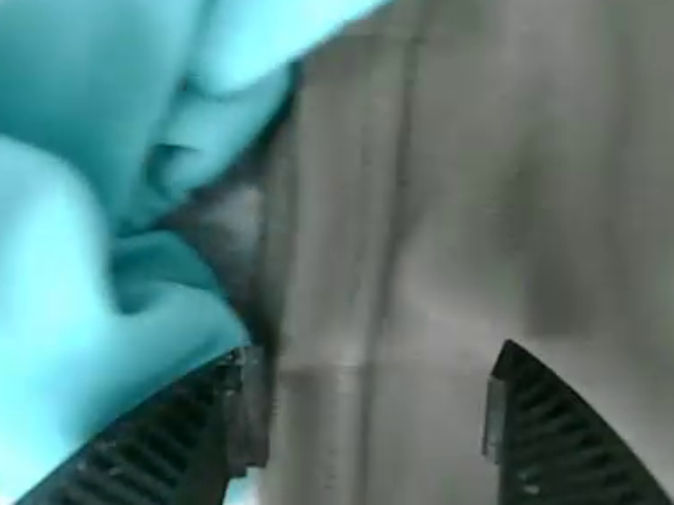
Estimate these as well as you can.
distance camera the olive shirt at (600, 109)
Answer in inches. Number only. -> 5.1
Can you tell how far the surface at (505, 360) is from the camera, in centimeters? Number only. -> 12.4
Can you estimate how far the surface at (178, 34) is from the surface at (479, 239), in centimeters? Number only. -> 6.1
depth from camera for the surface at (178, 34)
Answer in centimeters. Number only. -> 10.3
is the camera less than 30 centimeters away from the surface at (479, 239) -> Yes
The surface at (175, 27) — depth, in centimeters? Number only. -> 10.2
